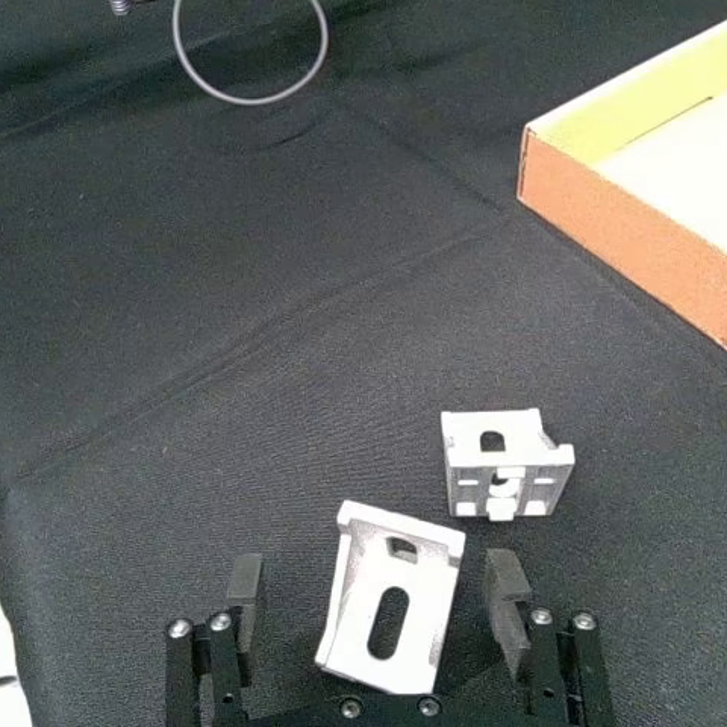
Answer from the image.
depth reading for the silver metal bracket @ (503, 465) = 16.9 cm
